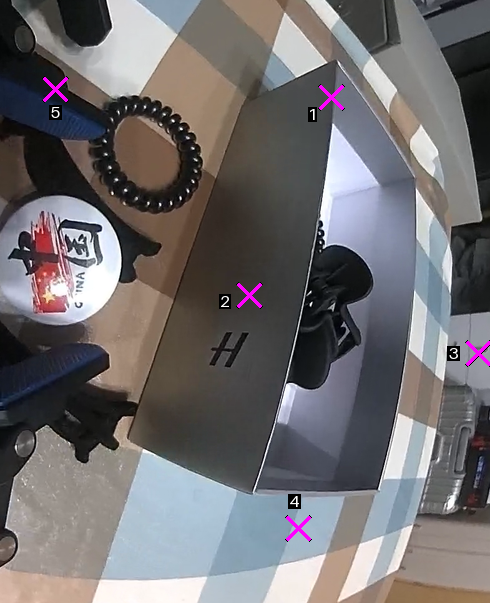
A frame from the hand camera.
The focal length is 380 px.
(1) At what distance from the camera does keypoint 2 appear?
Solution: approximately 126 millimetres
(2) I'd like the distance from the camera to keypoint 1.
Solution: approximately 143 millimetres
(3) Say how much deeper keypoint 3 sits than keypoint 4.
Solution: approximately 1185 millimetres
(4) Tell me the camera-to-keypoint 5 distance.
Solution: approximately 72 millimetres
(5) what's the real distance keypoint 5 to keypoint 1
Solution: approximately 114 millimetres
